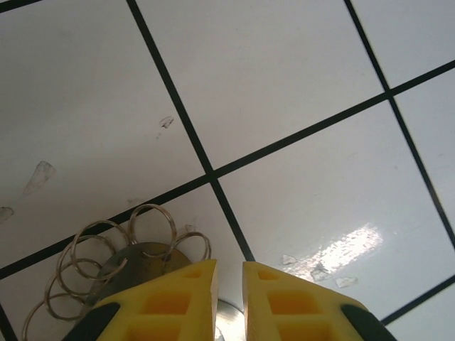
### In an unmirrored copy of the camera image, which side of the dark round disc at (140,261) would the tiles at (39,174) appear on: right or left?
[1] left
[2] right
[1]

### If this picture were rotated 90 degrees clockwise, which of the tiles at (39,174) or the dark round disc at (140,261) would be further left?
[1] the tiles
[2] the dark round disc
[2]

### From the camera's spot, on which side of the tiles at (39,174) should I tell someone to look for the dark round disc at (140,261), right or left?
[1] right
[2] left
[1]

